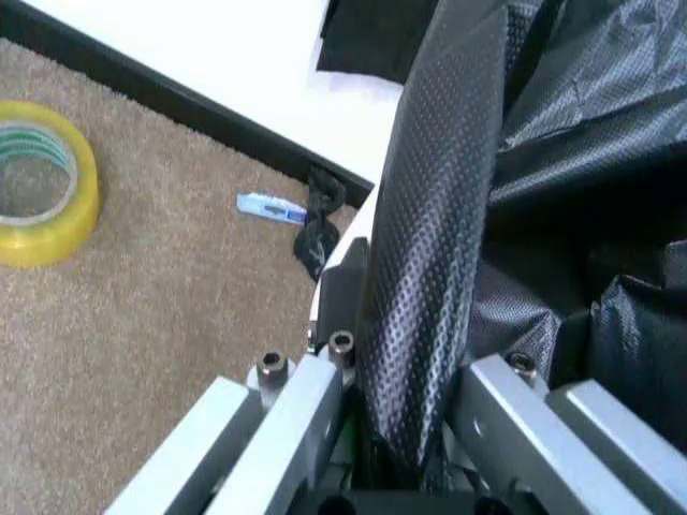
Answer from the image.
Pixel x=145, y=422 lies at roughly 367 millimetres from the camera.
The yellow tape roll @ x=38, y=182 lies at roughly 380 millimetres from the camera.
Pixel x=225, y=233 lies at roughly 468 millimetres from the camera.
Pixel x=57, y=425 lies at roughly 332 millimetres from the camera.
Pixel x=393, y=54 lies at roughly 335 millimetres from the camera.
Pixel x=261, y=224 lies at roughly 497 millimetres from the camera.
